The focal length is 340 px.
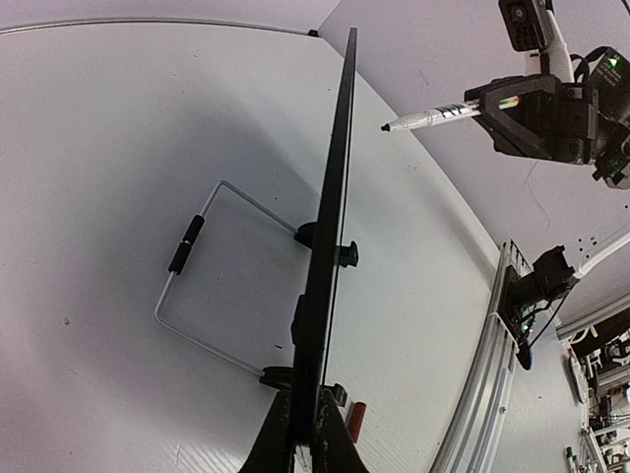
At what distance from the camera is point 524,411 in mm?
435

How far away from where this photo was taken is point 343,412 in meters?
0.27

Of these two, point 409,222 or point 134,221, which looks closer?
point 134,221

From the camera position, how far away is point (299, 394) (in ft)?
0.23

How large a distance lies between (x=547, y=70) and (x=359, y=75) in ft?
2.02

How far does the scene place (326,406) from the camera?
0.08 meters

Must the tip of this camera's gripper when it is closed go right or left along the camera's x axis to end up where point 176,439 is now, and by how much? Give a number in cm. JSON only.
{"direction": "left", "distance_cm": 8.9}

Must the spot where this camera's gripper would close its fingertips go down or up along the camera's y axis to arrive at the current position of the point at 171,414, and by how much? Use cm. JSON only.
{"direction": "down", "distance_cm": 7.6}

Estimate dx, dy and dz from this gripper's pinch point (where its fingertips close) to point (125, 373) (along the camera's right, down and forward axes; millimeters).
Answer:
(-125, 47, 100)

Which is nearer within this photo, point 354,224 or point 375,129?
point 354,224

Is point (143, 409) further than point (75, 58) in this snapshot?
No

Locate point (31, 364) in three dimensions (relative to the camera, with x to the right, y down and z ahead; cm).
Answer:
(-18.0, 8.8, 15.6)

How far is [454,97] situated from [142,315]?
30.04 inches

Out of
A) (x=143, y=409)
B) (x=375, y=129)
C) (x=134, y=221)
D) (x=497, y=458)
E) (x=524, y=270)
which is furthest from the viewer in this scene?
(x=524, y=270)

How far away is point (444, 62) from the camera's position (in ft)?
2.21

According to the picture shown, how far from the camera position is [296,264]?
336 mm

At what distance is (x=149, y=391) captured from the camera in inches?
7.72

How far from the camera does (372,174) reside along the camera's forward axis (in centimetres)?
52.0

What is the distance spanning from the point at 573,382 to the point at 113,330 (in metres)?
1.03

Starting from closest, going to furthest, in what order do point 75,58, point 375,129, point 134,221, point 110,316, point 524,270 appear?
point 110,316
point 134,221
point 75,58
point 375,129
point 524,270

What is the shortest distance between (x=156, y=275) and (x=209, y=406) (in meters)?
0.11

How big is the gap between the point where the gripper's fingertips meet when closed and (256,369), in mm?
174

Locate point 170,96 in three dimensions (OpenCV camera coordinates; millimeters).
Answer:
(-162, -160, 356)

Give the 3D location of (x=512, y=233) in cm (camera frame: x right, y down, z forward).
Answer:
(51.1, 0.7, 72.5)

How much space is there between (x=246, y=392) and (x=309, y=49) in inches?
27.15

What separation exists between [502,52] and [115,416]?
864 millimetres

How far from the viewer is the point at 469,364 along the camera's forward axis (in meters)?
0.42
